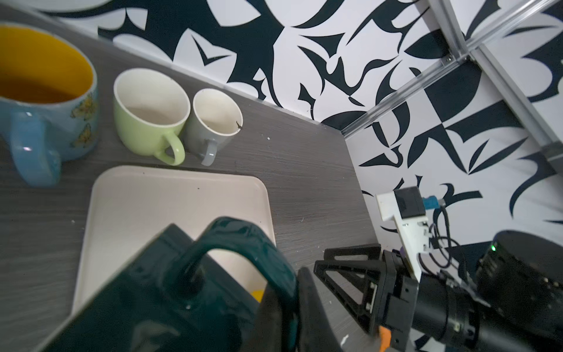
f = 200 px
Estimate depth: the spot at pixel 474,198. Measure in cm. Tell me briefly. Depth: 54.1 cm.
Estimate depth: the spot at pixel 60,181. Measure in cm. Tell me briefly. Depth: 24.4 cm.
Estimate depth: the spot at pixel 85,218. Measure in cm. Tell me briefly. Depth: 24.5 cm.
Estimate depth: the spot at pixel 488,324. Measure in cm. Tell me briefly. Depth: 18.0 cm.
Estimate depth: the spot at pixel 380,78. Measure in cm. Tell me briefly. Depth: 63.7 cm.
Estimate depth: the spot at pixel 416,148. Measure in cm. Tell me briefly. Depth: 66.1 cm.
